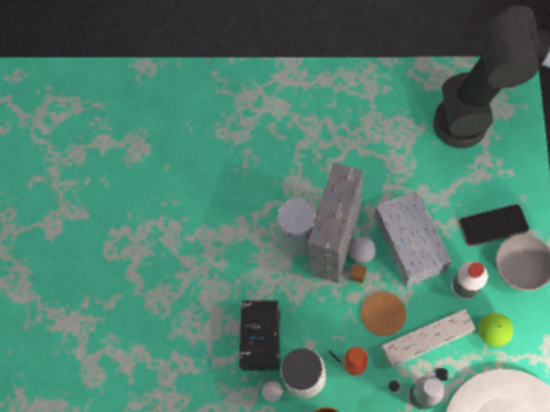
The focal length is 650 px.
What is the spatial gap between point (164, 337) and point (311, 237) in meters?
0.408

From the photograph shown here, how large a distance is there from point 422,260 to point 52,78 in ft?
3.300

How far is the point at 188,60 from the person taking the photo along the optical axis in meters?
1.639

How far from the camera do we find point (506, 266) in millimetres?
1356

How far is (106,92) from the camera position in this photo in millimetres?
1624

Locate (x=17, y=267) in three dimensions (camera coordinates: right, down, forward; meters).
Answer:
(-0.568, 0.137, 1.466)

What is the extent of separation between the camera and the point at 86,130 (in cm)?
158.7

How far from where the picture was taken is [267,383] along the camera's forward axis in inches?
50.47

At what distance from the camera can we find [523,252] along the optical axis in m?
1.361

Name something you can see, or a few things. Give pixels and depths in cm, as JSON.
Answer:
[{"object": "box", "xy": [427, 338], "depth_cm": 128.0}, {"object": "bowl", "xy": [526, 263], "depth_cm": 135.5}]

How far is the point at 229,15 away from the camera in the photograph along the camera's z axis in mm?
2697

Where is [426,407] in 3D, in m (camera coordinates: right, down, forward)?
(0.289, 0.384, 1.203)

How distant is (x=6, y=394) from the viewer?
4.453ft

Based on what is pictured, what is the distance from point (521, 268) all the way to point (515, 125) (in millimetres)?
352
